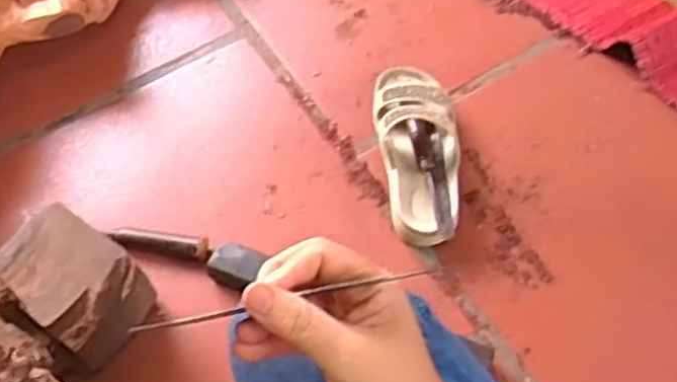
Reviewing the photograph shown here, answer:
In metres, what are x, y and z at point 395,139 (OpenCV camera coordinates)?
(0.064, -0.059, 0.868)

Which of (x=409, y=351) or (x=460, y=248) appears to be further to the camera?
(x=460, y=248)

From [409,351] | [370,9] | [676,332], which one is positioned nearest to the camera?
[409,351]

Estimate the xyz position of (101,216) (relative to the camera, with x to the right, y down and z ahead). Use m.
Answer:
(-0.271, 0.029, 0.860)

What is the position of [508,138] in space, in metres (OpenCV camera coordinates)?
(0.199, -0.062, 0.903)

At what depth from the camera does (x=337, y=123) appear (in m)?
0.93

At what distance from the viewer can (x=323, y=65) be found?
3.188ft

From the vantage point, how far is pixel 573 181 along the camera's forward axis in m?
0.88

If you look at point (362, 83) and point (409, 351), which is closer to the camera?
point (409, 351)

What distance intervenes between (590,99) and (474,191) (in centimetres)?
19.2

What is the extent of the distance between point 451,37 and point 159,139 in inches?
15.42

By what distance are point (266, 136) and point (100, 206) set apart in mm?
213

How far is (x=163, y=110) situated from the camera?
0.96 m

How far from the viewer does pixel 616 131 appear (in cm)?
89.2

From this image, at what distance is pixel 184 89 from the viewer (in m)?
0.97

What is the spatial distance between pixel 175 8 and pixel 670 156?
0.66 m

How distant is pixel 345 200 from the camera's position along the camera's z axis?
864mm

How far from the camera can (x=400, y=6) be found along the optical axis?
1.02 meters

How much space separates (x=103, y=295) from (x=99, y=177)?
0.22 meters

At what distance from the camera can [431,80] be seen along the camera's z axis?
91.7 cm

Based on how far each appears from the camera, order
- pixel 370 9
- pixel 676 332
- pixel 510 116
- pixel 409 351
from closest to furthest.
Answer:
pixel 409 351 → pixel 676 332 → pixel 510 116 → pixel 370 9

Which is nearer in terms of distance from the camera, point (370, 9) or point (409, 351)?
point (409, 351)

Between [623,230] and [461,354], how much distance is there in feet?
1.44
